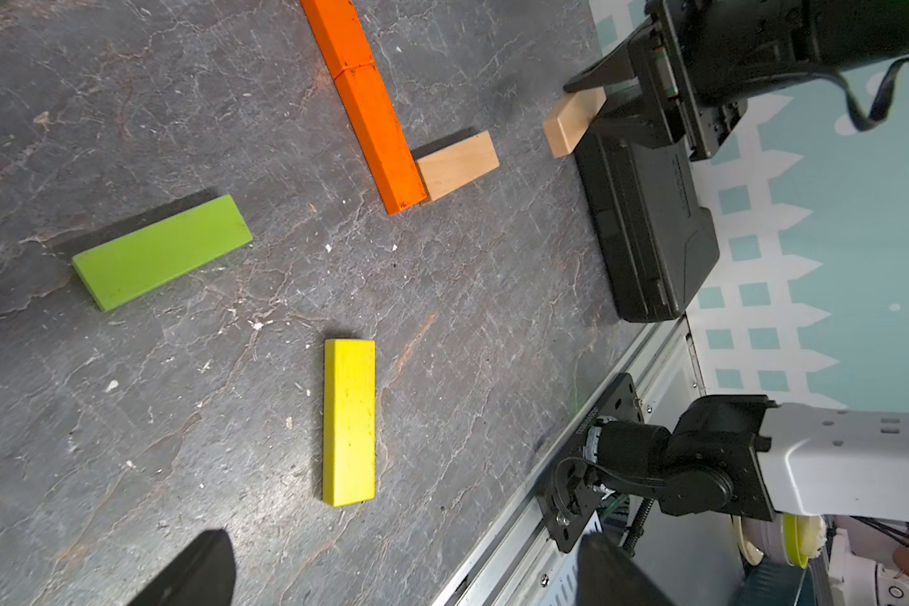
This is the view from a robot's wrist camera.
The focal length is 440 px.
> The yellow block seen at (349, 422), left of the hand or right of it?
left
> how far ahead of the gripper tips is the green block seen at (161, 252) along its axis
(Unit: inches) Number only.
5.1
> So is the green block seen at (161, 252) left of the fingers, or right of them?
left
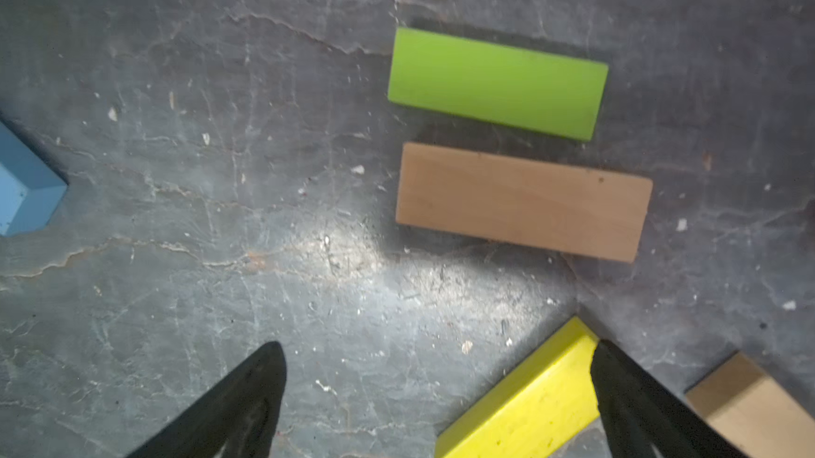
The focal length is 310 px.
> The green block seen at (496, 83), left of the hand or right of it?
right
> how far ahead of the gripper tips is the green block seen at (496, 83) along its axis
(Unit: inches) Number only.
2.2
> So is the yellow block seen at (518, 406) left of the fingers, or right of them?
right
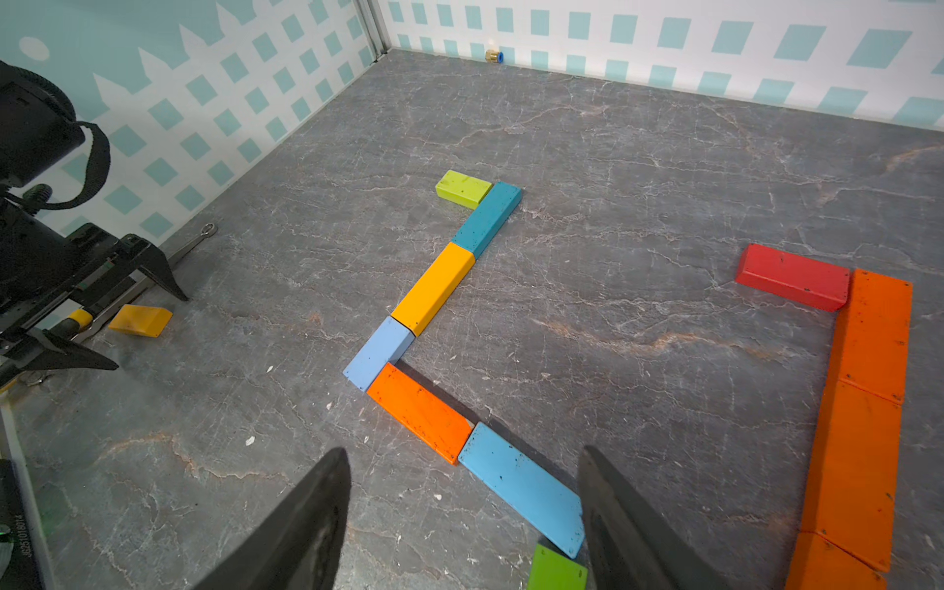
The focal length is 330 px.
> The pale blue block seen at (377, 353), left of the hand or right of it?
left
> how far ahead of the gripper tips is the amber block seen at (433, 287) along its axis
(Unit: inches) Number only.
8.3
> So is the amber block seen at (433, 287) left of the fingers, or right of them?
left
